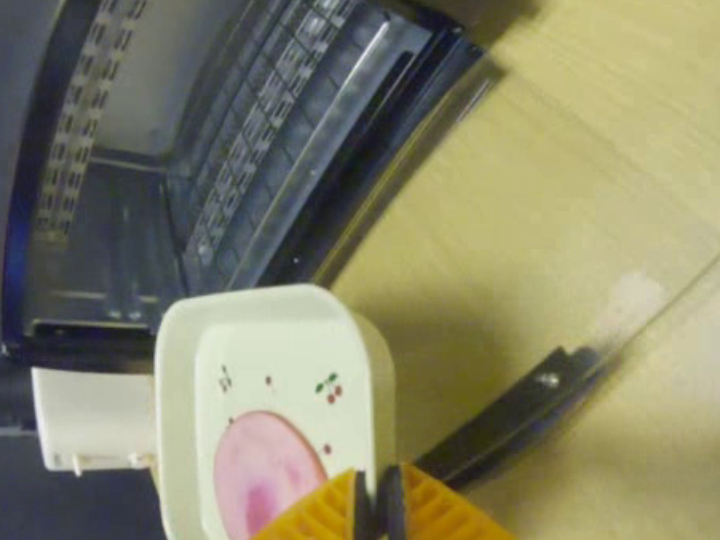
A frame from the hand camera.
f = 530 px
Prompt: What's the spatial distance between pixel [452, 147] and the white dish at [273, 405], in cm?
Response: Approximately 18 centimetres.

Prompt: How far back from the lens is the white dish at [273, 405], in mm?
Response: Approximately 182 millimetres.

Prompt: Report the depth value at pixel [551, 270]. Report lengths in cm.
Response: Approximately 23 centimetres.

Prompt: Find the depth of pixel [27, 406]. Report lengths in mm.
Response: Approximately 840 millimetres.

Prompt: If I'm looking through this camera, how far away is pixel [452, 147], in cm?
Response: Approximately 27 centimetres.

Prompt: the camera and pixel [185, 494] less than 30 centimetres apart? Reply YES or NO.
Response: YES.

